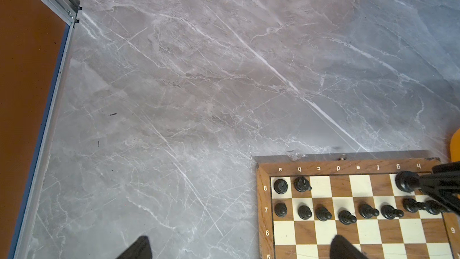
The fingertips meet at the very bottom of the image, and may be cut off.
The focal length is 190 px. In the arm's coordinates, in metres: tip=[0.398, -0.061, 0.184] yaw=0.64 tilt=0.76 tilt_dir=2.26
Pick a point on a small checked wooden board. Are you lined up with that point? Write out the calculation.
Small checked wooden board: pixel (414, 245)
Where the gripper would land if lowered straight down: (246, 218)
Offset right in the image ~ 0.199 m
Offset up in the image ~ -0.027 m
Image right, in the arm's axes = (cos(yaw), sin(yaw)) = (cos(0.64), sin(0.64)) = (0.802, 0.597)
Image up, in the arm's axes = (-sin(yaw), cos(yaw)) = (-0.597, 0.802)
Move = offset right * image right + offset up * image up = 0.199 * (0.802, 0.597) + (-0.027) * (-0.597, 0.802) = (0.176, 0.097) m
Goal = tip + move = (0.398, -0.061) + (0.176, 0.097) = (0.574, 0.036) m
Length of the move = sqrt(0.176**2 + 0.097**2) = 0.201 m
Lined up (within 0.02 m)? 0.201 >= 0.02, so no
